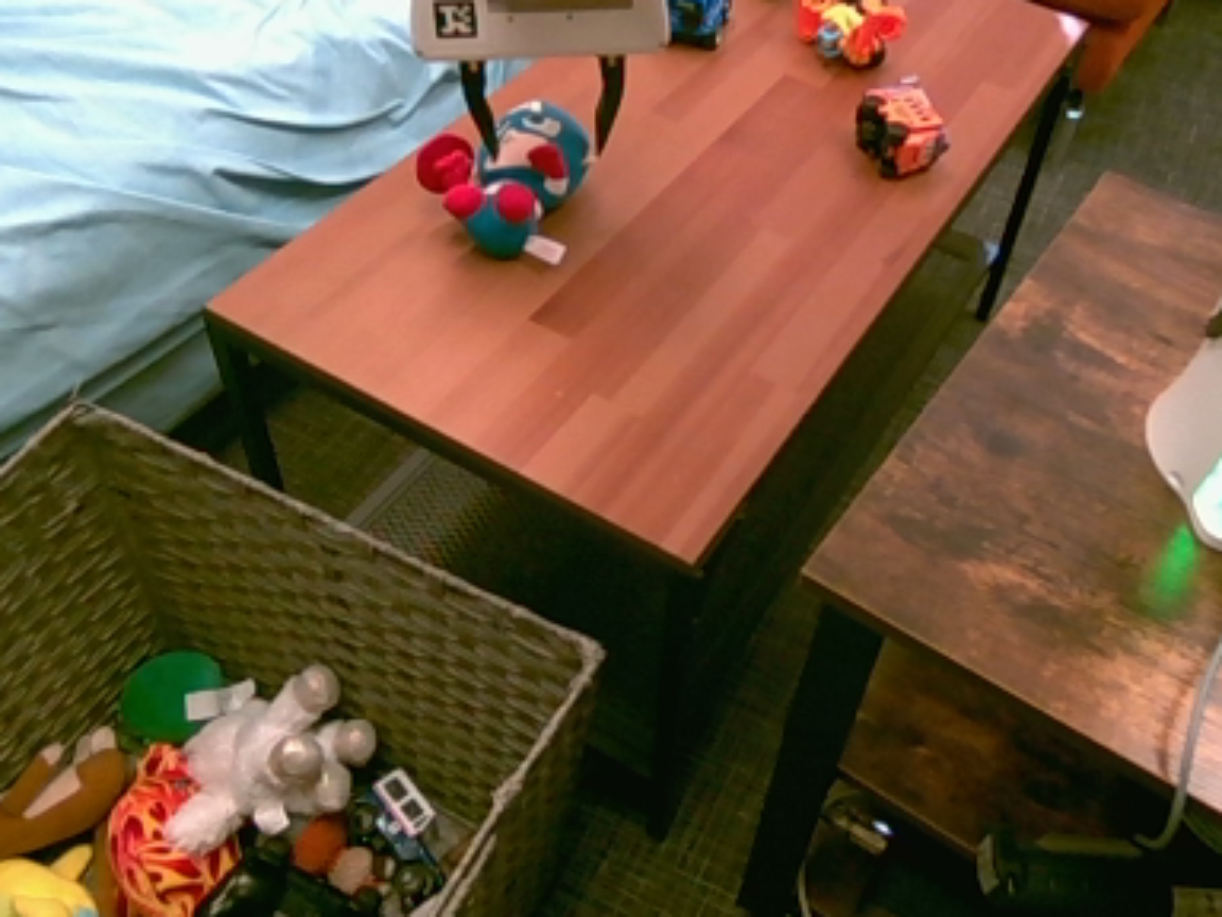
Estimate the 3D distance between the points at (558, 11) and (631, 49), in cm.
6.4
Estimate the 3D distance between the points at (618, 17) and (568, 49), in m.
0.047
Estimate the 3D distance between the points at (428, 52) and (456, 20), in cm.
3.5
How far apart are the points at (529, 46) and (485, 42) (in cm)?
3.4
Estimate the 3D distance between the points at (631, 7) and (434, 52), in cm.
15.6
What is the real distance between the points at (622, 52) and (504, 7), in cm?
9.7
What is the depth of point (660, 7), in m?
0.954
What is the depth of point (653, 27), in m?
0.968
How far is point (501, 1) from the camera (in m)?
0.944
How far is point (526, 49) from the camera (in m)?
0.971
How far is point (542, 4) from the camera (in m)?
0.950
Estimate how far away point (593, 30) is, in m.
0.966
